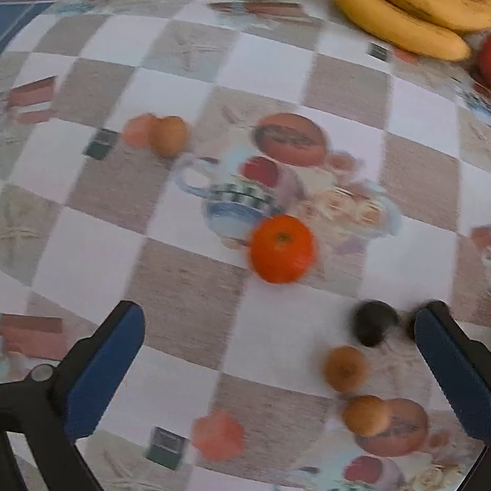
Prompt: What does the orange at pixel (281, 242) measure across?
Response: 3.5cm

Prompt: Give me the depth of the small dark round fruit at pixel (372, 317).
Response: 16.7cm

